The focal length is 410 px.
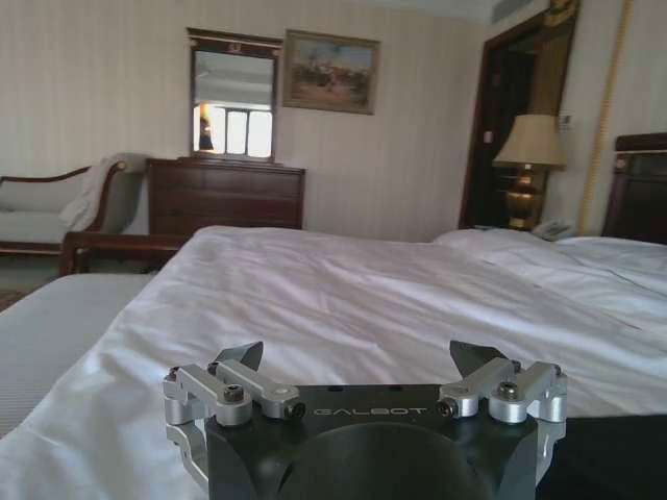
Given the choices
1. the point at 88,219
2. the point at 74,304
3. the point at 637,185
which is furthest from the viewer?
the point at 88,219

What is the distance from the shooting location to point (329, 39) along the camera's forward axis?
3402 millimetres

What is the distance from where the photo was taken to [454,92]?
369.6 cm

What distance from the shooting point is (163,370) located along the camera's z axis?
0.558 m

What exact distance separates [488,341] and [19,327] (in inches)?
44.80

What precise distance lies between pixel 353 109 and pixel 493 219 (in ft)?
5.332

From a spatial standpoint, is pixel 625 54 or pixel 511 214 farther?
pixel 511 214

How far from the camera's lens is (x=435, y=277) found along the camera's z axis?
1171mm

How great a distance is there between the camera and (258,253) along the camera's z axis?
128.4cm

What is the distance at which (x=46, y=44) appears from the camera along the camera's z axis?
3.049m

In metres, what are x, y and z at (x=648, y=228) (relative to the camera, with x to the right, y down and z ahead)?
(1.540, -0.133, 2.005)

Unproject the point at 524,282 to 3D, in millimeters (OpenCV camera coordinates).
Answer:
(580, 83, 1257)

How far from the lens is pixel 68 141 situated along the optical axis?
126.47 inches

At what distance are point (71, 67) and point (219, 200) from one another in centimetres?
154.3

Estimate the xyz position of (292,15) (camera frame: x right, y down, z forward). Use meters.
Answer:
(-0.351, -1.956, 3.317)

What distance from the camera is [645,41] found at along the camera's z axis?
209.7cm

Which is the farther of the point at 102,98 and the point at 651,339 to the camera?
the point at 102,98

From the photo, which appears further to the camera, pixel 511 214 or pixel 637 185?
pixel 511 214

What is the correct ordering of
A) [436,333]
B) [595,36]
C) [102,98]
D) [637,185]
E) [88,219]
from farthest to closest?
[102,98], [88,219], [595,36], [637,185], [436,333]

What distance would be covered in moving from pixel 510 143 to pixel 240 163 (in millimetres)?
1901

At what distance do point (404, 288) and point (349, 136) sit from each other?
2.815 meters

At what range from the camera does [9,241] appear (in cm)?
261.5

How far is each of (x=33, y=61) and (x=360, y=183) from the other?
106.09 inches
